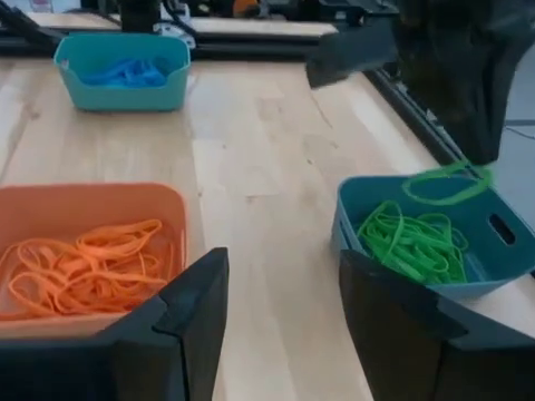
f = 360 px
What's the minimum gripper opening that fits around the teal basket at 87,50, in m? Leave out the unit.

0.141

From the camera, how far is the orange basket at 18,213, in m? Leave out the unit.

0.275

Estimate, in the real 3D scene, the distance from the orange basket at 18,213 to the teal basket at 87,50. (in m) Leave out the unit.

0.277

